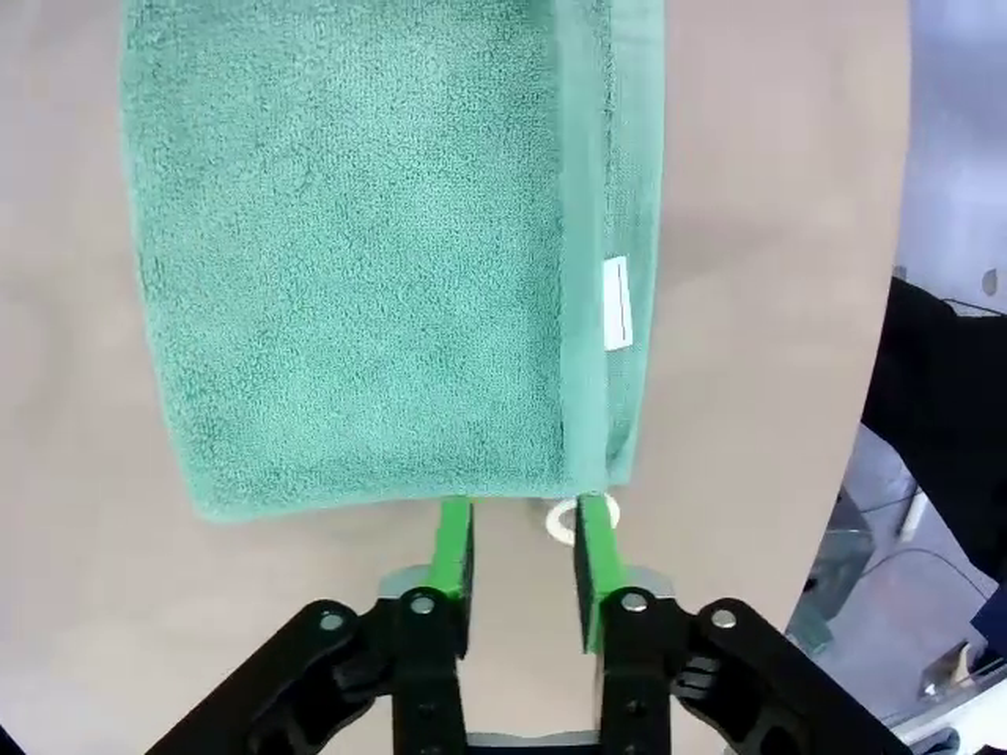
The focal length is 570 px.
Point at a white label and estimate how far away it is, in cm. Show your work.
Pixel: (617, 304)
Edges: (617, 257), (617, 348)
Apparent size = 348 − 257 = 91 px
True size ≈ 3.2 cm
Distance from the camera = focal length × true size ÷ apparent size = 570 × 3.2 ÷ 91 = 20.0 cm
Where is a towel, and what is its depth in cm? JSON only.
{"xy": [364, 268], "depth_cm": 17.8}
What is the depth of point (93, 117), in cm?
14.4
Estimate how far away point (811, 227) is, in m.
0.187
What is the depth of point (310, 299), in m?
0.179
